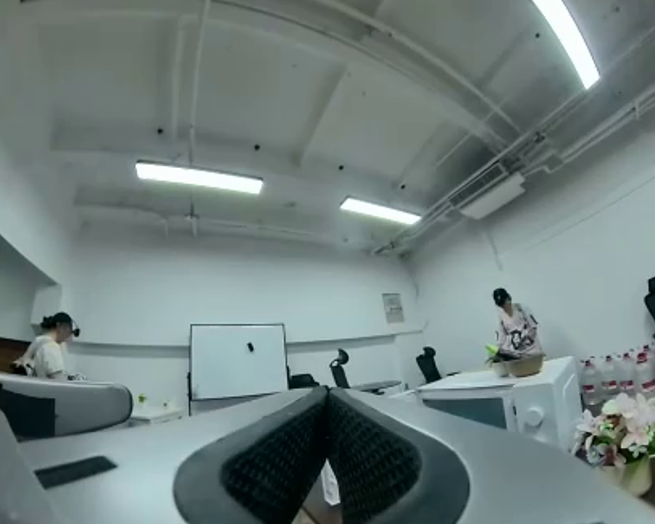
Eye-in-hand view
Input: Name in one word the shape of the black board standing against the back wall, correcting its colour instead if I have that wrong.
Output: White
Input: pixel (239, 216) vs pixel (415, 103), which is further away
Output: pixel (239, 216)
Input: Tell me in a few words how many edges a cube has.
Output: Twelve edges
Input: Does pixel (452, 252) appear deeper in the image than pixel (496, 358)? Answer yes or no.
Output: yes
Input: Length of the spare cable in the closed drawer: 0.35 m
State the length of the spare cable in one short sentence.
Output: The spare cable is 0.35 m long.
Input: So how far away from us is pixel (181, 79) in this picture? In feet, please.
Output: about 6.0 ft
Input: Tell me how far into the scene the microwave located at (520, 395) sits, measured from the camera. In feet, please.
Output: about 1.5 ft
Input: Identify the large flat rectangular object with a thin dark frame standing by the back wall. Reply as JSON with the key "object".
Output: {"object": "whiteboard"}
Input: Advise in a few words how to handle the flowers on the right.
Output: Gently, without crushing the petals.
